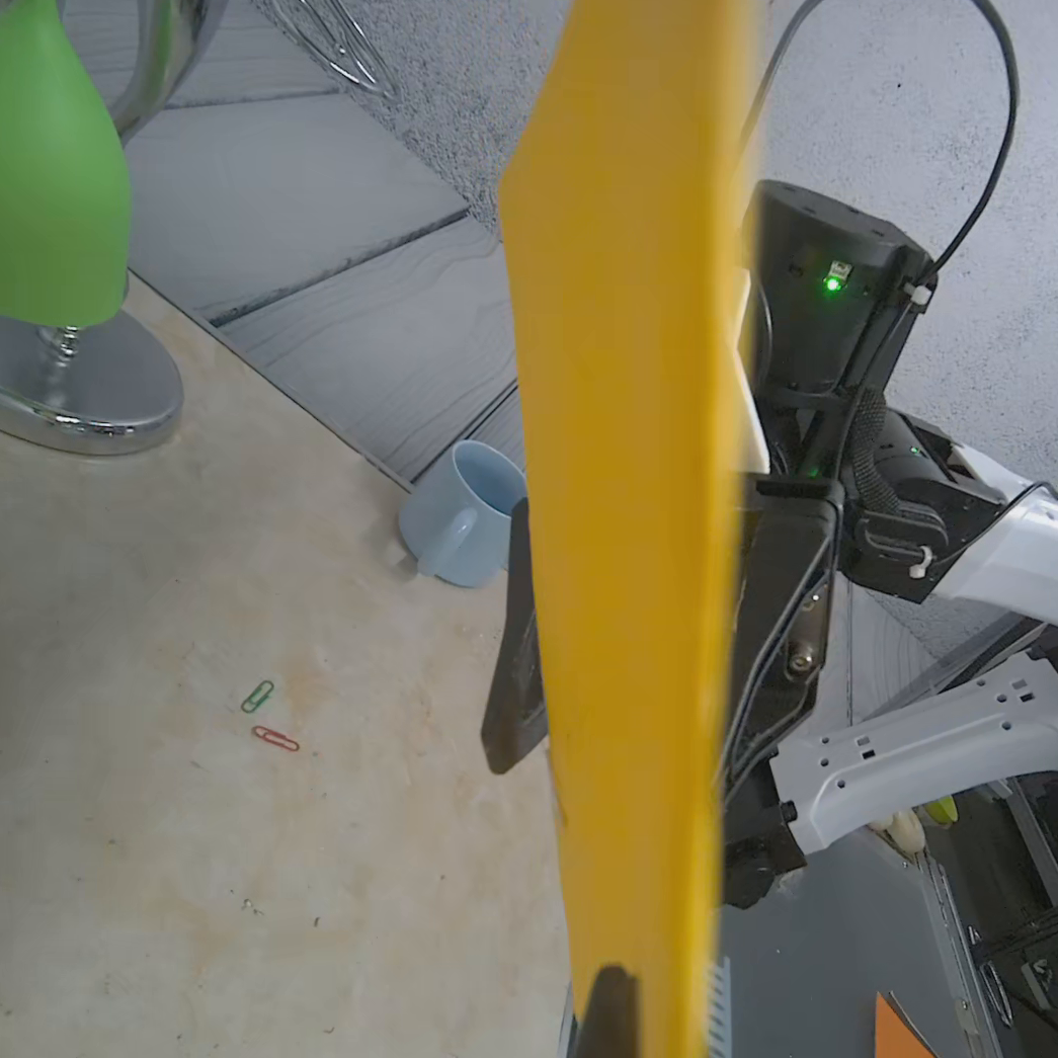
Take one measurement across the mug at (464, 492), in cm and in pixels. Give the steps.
Physical size ≈ 11.7 cm
Opposite edges: (441, 578), (479, 443)
Size in pixels = √((479 − 441)² + (578 − 443)²) = 140 px
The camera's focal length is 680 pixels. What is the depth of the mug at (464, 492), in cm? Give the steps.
Depth = focal length × physical size ÷ size in pixels = 680 × 11.7 ÷ 140 = 56.8 cm
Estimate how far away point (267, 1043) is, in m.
0.322
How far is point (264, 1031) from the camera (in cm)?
32.4
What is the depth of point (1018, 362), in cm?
62.5
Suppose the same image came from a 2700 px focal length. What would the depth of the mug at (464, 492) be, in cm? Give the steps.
Depth = focal length × physical size ÷ size in pixels = 2700 × 11.7 ÷ 140 = 225.6 cm
